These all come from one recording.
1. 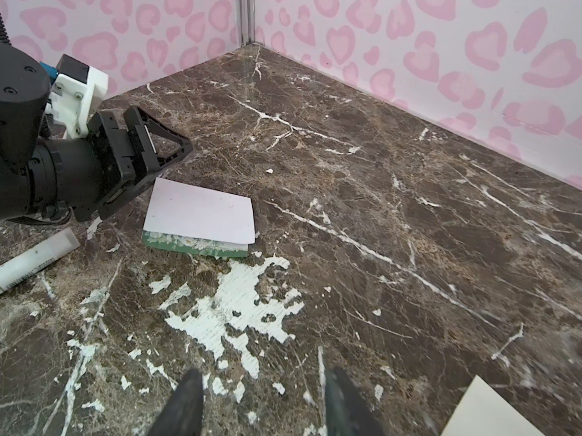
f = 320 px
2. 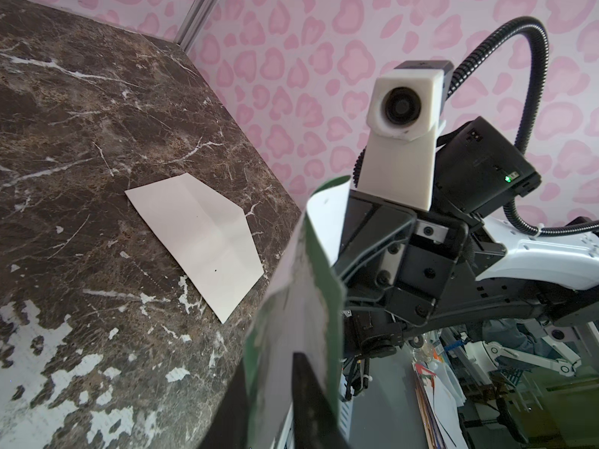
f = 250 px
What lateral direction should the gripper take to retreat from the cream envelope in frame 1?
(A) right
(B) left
B

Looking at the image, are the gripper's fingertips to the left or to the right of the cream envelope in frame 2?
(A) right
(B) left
A

